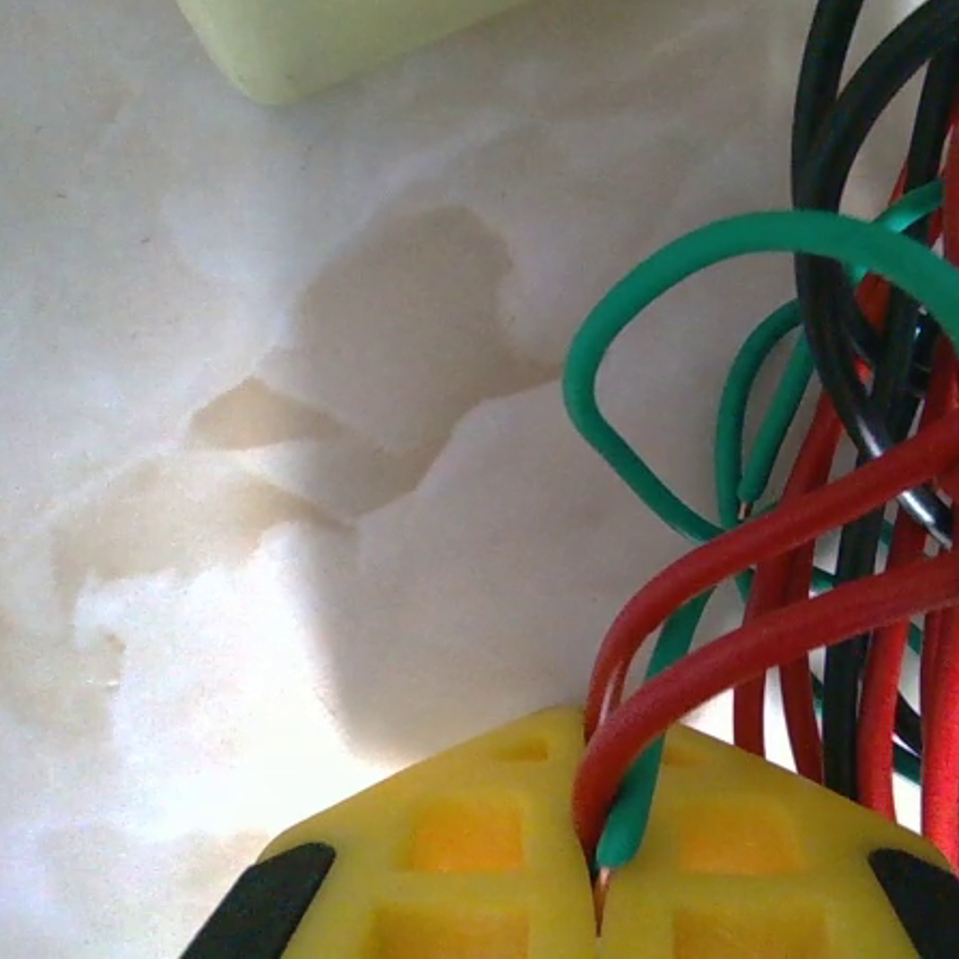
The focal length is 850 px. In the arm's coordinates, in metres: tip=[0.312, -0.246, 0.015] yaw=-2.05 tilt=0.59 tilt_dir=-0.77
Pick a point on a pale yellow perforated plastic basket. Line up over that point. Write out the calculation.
Pale yellow perforated plastic basket: at (294, 9)
Going straight down, the gripper lands at: (596, 754)
Gap right in the picture ≈ -0.033 m
Gap up in the picture ≈ 0.073 m
Picture right, in the arm's axes = (cos(yaw), sin(yaw)) = (cos(-2.05), sin(-2.05)) = (-0.461, -0.887)
Picture up, in the arm's axes = (-sin(yaw), cos(yaw)) = (0.887, -0.461)
Move = gap right * picture right + gap up * picture up = -0.033 * (-0.461, -0.887) + 0.073 * (0.887, -0.461) = (0.080, -0.004) m
Target = tip + move = (0.312, -0.246) + (0.080, -0.004) = (0.392, -0.250) m
Distance to move = sqrt(0.080^2 + (-0.004)^2) = 0.080 m
Lined up before moving (within 0.02 m)? 0.080 >= 0.02, so no
